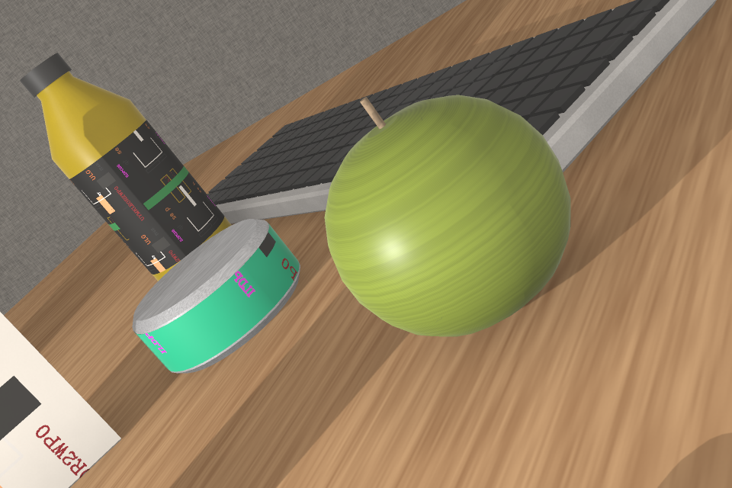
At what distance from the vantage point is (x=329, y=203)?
26.6 cm

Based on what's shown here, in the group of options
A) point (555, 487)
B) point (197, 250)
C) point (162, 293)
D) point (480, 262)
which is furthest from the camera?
point (197, 250)

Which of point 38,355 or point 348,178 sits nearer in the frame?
point 348,178

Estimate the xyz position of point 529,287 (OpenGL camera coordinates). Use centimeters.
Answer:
(4.8, -1.3, -25.1)

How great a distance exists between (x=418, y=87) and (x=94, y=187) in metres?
0.216

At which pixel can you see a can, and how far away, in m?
(217, 296), 0.395 m

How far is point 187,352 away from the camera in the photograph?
405mm

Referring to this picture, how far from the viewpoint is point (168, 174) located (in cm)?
56.4

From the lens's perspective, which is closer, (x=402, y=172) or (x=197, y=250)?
(x=402, y=172)

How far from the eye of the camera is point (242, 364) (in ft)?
1.268

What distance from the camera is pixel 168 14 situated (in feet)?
11.443

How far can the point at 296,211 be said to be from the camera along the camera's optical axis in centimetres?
53.4

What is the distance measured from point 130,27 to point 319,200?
320.9 cm

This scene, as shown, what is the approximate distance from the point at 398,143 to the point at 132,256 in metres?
0.585

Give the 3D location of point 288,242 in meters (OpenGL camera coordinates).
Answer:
(-0.045, 0.001, -0.502)

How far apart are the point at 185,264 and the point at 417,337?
18.8 cm

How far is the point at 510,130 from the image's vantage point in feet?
0.816

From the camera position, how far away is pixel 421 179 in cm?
23.8
